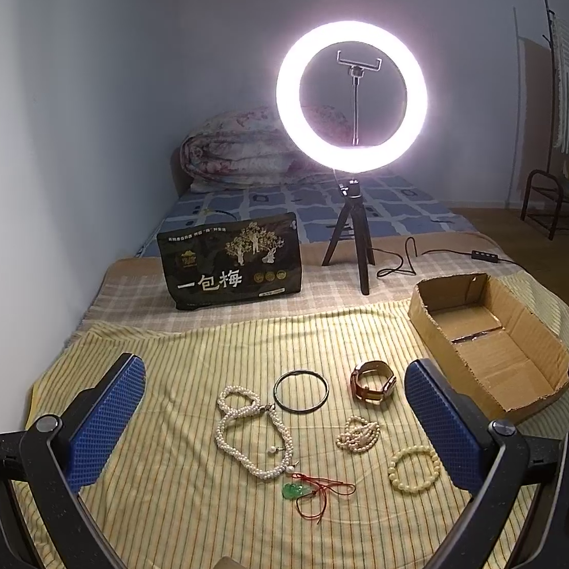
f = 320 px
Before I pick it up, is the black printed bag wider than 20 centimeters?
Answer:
no
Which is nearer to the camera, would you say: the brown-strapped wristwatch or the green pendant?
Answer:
green pendant
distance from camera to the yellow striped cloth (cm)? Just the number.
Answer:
44.5
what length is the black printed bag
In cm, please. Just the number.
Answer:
24.2
